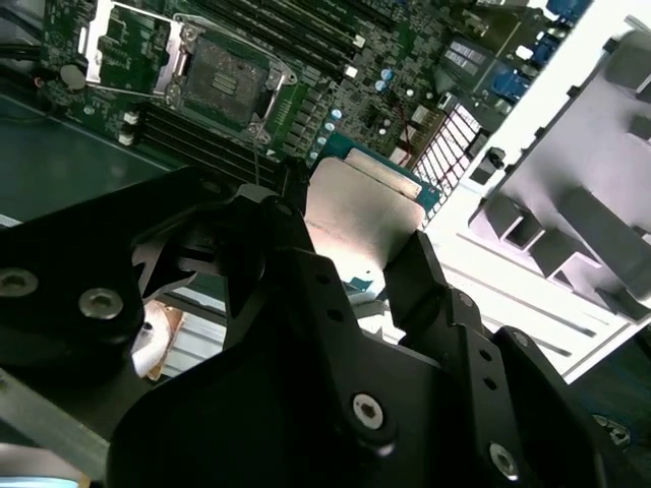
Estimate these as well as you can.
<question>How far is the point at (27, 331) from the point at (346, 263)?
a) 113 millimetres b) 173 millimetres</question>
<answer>a</answer>
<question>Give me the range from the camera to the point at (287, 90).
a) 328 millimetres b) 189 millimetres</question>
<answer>a</answer>
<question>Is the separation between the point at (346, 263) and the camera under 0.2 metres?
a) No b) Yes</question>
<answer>b</answer>
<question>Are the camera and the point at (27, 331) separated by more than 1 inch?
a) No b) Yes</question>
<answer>b</answer>
